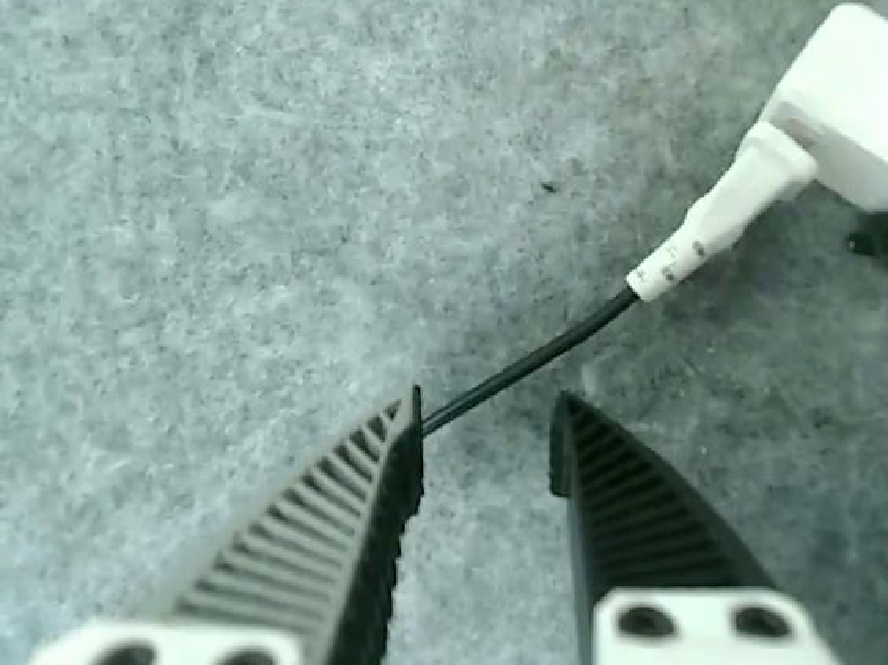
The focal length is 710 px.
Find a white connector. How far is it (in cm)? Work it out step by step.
Pixel: (770, 170)
Edges: (665, 292), (793, 140)
Span in the image = sqrt((793 - 665)**2 + (292 - 140)**2) = 199 px
True span ~ 3.5 cm
Distance = focal length * true span / span in the image = 710 * 3.5 / 199 = 12.5 cm
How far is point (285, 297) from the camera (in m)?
0.158
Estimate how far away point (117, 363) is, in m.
0.161
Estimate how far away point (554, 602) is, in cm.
14.7
